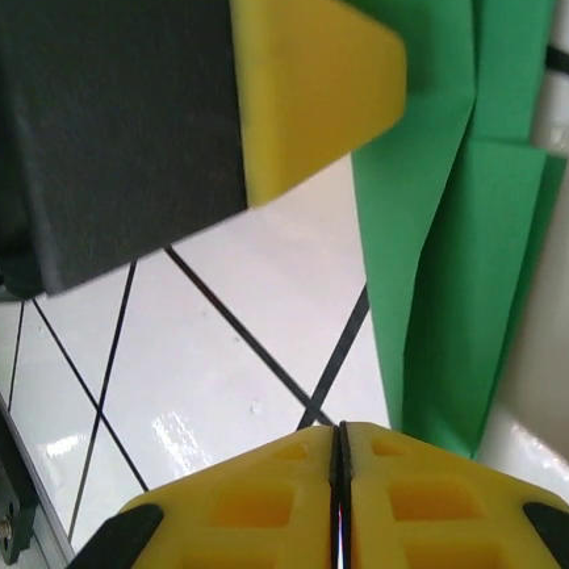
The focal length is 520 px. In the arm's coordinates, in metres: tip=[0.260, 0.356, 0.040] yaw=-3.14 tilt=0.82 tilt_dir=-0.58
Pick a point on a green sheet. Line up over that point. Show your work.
Green sheet: pixel (454, 195)
Where the gripper would land: (426, 409)
Gap right in the image ≈ 0.008 m
Gap up in the image ≈ 0.047 m
Image right, in the arm's axes = (cos(yaw), sin(yaw)) = (cos(-3.14), sin(-3.14)) = (-1.000, -0.002)
Image up, in the arm's axes = (-sin(yaw), cos(yaw)) = (0.002, -1.000)
Move = gap right * image right + gap up * image up = 0.008 * (-1.000, -0.002) + 0.047 * (0.002, -1.000) = (-0.008, -0.047) m
New position = tip + move = (0.260, 0.356) + (-0.008, -0.047) = (0.252, 0.309) m
Distance to move = sqrt((-0.008)^2 + (-0.047)^2) = 0.048 m
Lined up before the move (within 0.02 m)? 0.048 >= 0.02, so no
